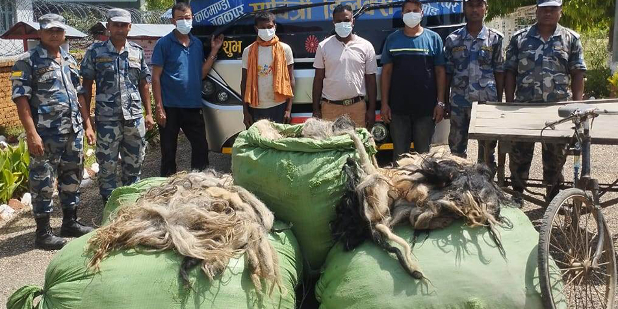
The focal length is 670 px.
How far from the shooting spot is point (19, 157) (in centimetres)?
645

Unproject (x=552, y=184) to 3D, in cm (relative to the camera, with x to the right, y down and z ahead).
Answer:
(171, 21, 478)

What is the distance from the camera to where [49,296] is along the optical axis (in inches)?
117

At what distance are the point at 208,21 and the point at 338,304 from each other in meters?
3.71

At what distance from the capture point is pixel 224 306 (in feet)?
9.43

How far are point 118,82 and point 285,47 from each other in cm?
139

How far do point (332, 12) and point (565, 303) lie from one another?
337 cm

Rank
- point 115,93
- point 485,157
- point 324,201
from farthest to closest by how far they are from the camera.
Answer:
point 115,93, point 485,157, point 324,201

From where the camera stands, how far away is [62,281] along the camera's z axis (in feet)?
9.85

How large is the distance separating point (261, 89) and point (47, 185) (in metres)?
1.86

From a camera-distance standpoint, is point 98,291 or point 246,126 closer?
point 98,291

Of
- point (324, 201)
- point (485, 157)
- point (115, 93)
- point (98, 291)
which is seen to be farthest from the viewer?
point (115, 93)

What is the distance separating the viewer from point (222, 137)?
6093 mm

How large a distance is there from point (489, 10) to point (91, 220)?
1811 centimetres

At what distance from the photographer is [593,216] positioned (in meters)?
3.56

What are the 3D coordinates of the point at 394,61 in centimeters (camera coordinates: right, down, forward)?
(70, -76, 550)

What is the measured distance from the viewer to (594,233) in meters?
3.58

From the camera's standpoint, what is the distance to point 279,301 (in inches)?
121

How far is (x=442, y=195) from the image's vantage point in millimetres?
3377

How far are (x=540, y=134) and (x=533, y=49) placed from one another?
50.6 inches

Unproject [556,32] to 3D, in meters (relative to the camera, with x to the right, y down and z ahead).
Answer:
(1.82, -0.90, 5.00)

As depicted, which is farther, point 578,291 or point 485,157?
point 485,157

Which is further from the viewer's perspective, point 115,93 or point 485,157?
point 115,93
